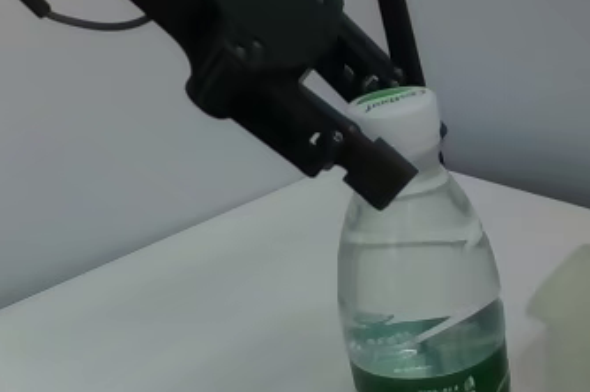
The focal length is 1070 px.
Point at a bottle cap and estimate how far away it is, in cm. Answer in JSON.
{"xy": [398, 115], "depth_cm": 36.9}
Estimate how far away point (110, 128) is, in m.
0.83
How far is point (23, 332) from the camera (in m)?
0.78
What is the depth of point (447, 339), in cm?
38.7
